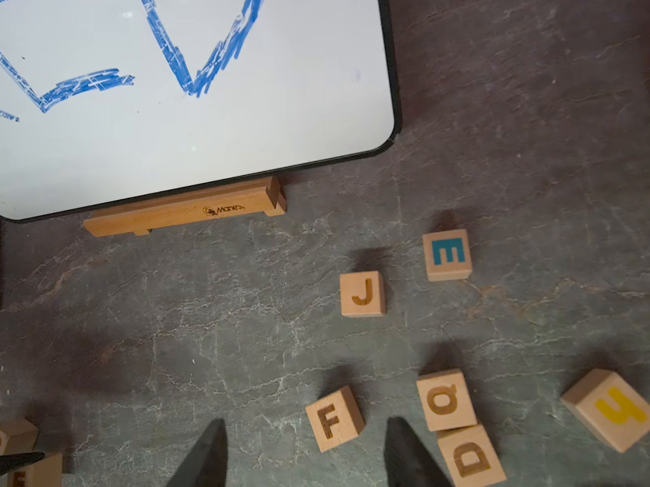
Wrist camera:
1. How far would my fingertips travel in a straight line to get to the whiteboard @ (81,72), in metres? Round it. Return JSON.
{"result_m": 0.26}
2. Please say if the lettered cube @ (604,400) is on the left or right of the tool. Return JSON.
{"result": "right"}
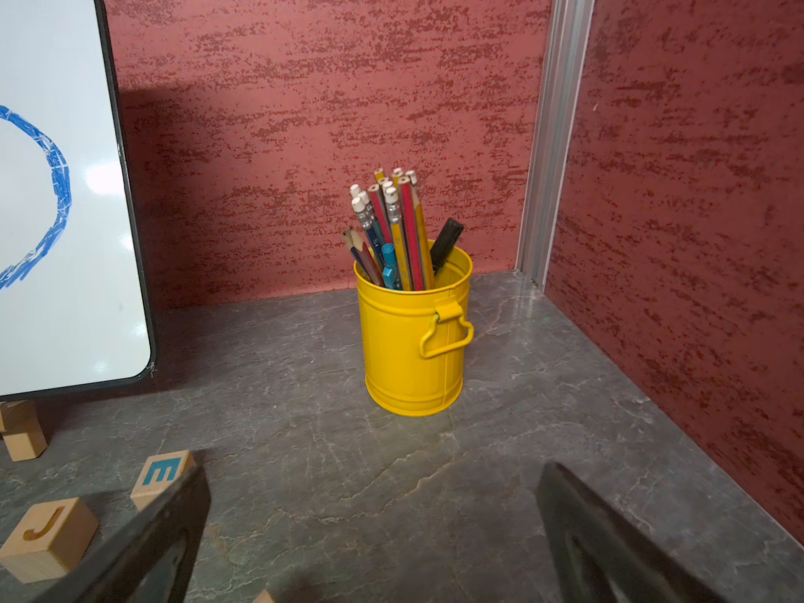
3. How far would my fingertips travel in a straight line to get to the lettered cube @ (162,470), in metres? Round it. Return JSON.
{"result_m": 0.20}
4. Please say if the whiteboard @ (21,302) is on the left or right of the tool. Return JSON.
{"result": "left"}
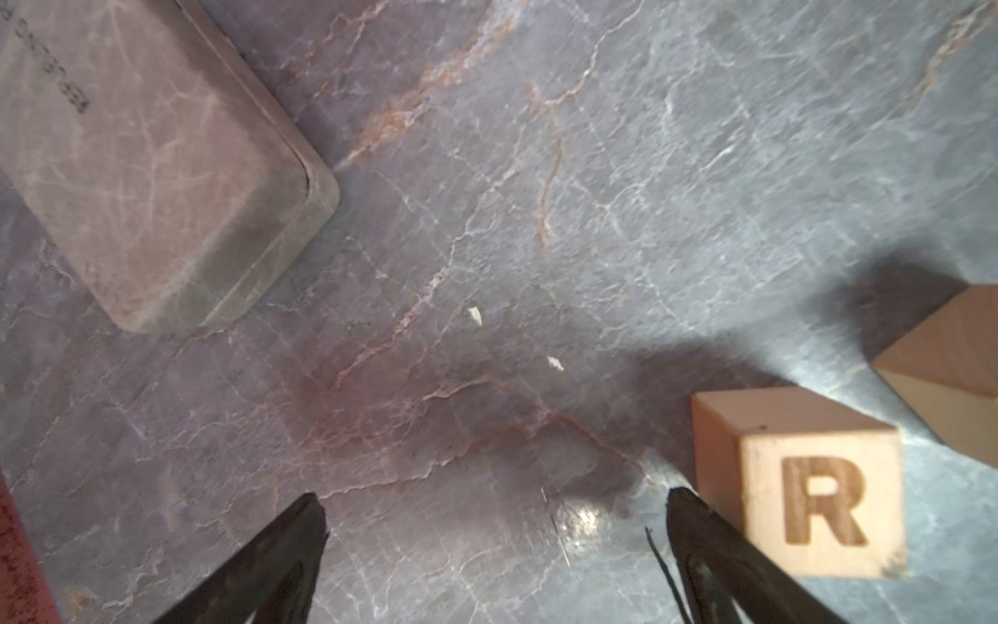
5. How far would my fingertips travel in a straight line to get to the light-wood letter block @ (798,462), in metres? Round it. Return JSON.
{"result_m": 0.07}
